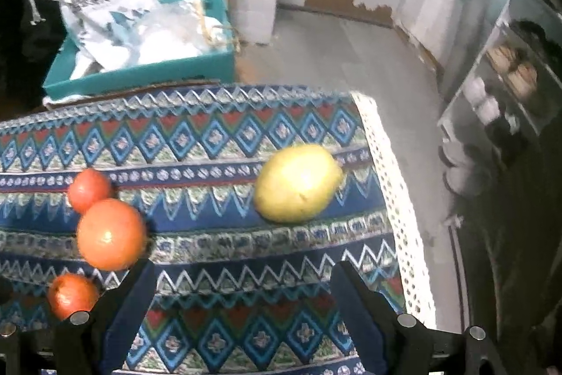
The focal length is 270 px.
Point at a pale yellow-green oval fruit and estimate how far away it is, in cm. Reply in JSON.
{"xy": [298, 183], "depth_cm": 20.8}
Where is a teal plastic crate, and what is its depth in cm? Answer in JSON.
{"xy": [141, 73], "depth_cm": 39.5}
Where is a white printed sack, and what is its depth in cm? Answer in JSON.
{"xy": [99, 2], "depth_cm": 37.6}
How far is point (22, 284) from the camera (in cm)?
20.9
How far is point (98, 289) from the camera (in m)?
0.22
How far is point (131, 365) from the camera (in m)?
0.18
